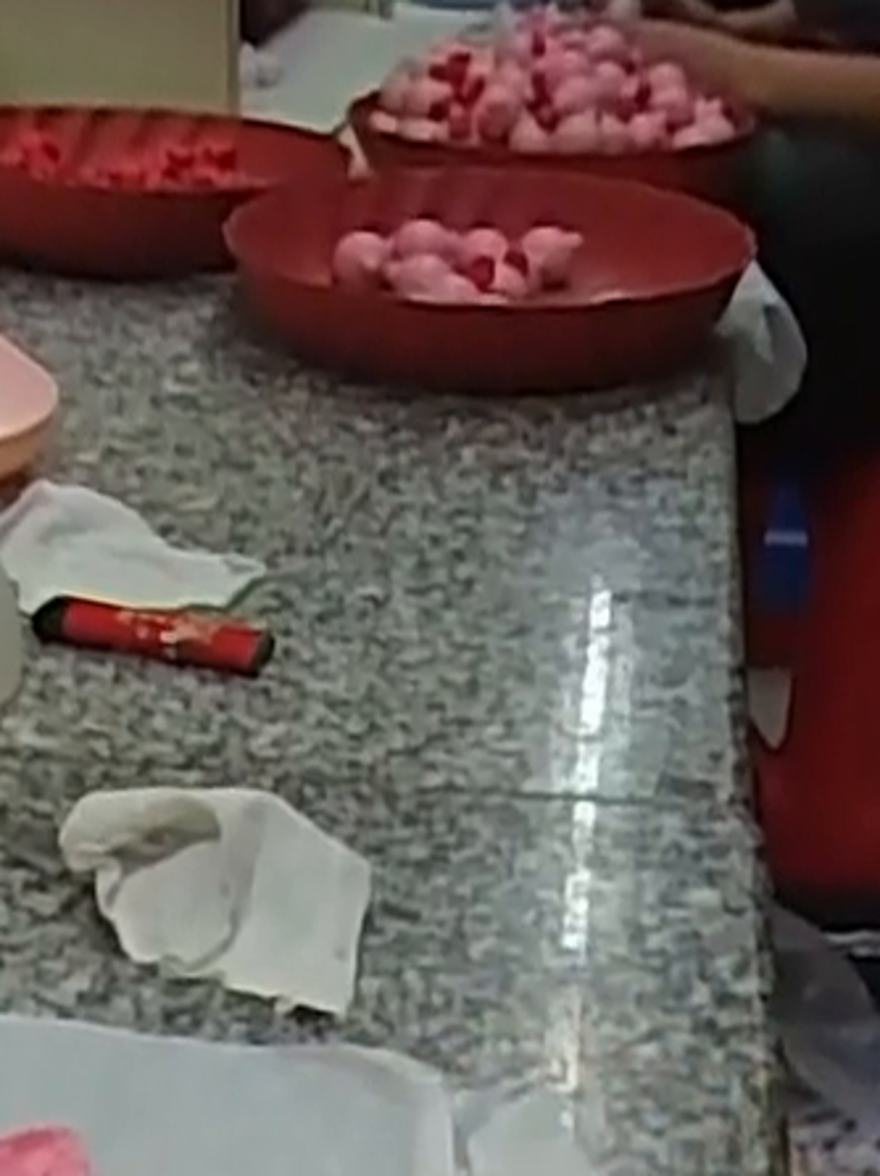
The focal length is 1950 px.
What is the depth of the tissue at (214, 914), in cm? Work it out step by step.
Endpoints: (59, 838), (363, 926)
Real size ≈ 7.3 cm
Apparent size = sqrt((363 - 59)^2 + (926 - 838)^2) = 316 px
Depth = focal length * real size / apparent size = 1950 * 7.3 / 316 = 45.0 cm
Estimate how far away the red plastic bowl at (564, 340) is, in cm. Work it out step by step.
Endpoints: (230, 254), (755, 254)
Real size ≈ 24.0 cm
Apparent size = 755 - 230 = 525 px
Depth = focal length * real size / apparent size = 1950 * 24.0 / 525 = 89.1 cm
